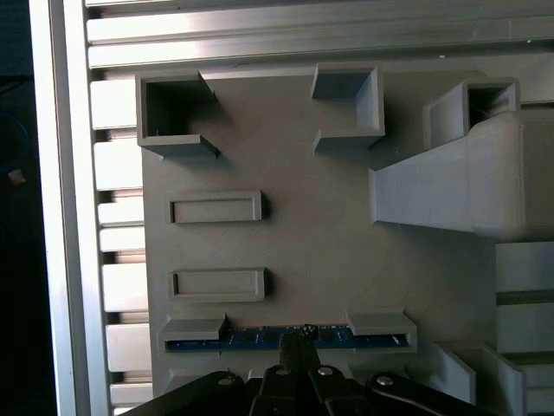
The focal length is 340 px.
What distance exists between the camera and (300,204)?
0.689ft

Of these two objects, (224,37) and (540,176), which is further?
(224,37)

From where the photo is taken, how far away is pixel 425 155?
0.124m

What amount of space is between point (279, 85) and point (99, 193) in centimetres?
13.4

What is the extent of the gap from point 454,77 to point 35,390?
1.383m

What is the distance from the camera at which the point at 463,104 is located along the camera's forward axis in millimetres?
171

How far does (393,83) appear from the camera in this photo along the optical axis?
20.8cm

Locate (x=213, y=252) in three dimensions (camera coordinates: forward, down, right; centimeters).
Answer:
(21.2, 2.5, -3.9)

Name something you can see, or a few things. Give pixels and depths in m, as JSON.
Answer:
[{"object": "grey holder plate", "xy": [303, 251], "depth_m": 0.211}]

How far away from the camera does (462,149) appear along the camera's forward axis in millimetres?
91

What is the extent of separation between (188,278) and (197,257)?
14mm

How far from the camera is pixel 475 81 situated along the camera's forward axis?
17.1 cm

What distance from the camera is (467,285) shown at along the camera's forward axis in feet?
0.691

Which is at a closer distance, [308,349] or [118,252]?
[308,349]

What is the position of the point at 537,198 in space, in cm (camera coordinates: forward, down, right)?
(7.2, -0.3, 5.5)

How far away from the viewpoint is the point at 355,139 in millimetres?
175

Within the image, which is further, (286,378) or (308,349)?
(308,349)

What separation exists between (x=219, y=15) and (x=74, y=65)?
99mm
